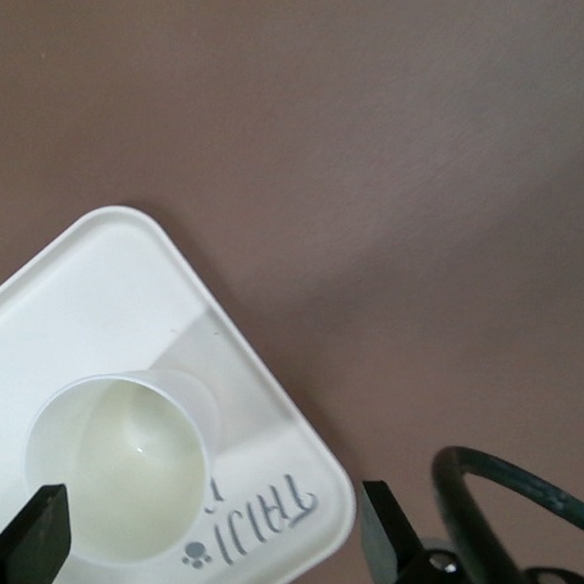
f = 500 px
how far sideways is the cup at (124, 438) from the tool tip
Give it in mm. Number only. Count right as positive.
-54
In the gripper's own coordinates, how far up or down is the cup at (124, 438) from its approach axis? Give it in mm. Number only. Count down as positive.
22
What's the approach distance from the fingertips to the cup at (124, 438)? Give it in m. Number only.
0.103
